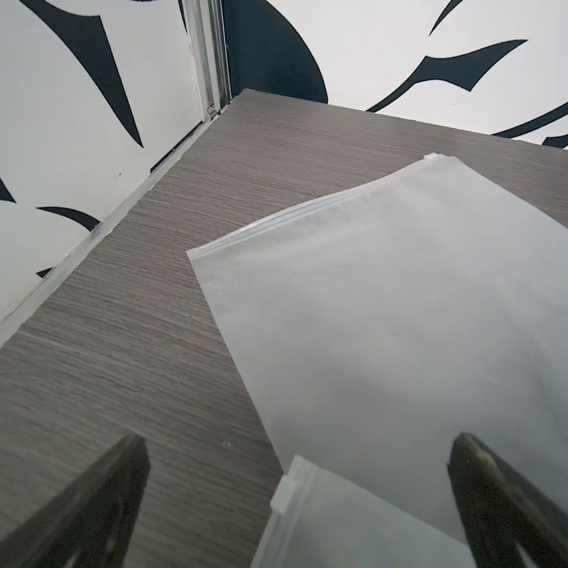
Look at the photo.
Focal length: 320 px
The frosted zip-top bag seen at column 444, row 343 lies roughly 12.5 cm from the fingertips.
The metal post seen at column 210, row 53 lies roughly 43.9 cm from the fingertips.
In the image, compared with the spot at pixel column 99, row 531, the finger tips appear higher.
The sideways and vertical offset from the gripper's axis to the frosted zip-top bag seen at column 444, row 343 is 8.8 cm to the right and 2.9 cm down.
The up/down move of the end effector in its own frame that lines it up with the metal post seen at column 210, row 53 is 13.8 cm up.
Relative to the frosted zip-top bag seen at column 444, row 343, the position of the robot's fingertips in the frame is lower.
